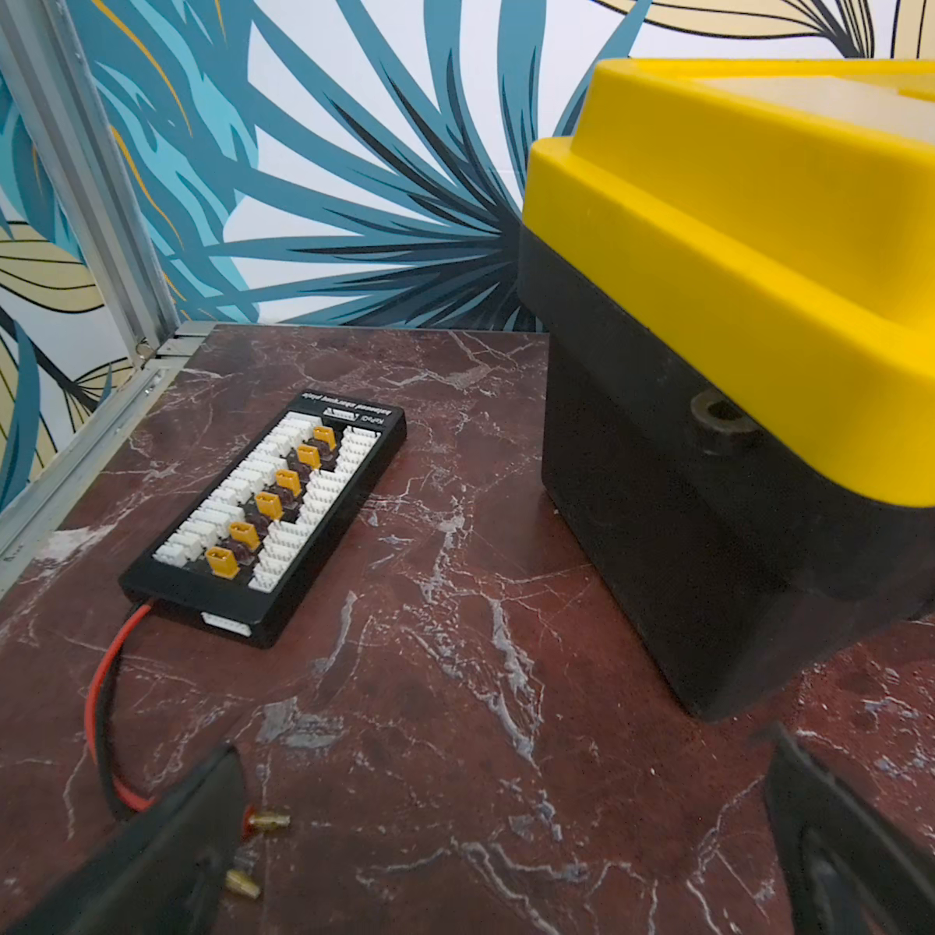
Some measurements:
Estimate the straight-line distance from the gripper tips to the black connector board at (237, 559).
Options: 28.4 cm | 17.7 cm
17.7 cm
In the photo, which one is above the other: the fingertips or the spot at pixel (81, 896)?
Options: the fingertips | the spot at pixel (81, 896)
the fingertips
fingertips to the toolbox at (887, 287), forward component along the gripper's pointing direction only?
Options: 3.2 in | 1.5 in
1.5 in
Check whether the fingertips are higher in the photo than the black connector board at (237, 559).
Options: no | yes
no
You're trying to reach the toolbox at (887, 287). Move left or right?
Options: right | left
right
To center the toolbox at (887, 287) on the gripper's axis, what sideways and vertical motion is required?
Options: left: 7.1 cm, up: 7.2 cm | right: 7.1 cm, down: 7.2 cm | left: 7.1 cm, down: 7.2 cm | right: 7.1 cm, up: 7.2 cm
right: 7.1 cm, up: 7.2 cm
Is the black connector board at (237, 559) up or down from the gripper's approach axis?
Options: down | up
down
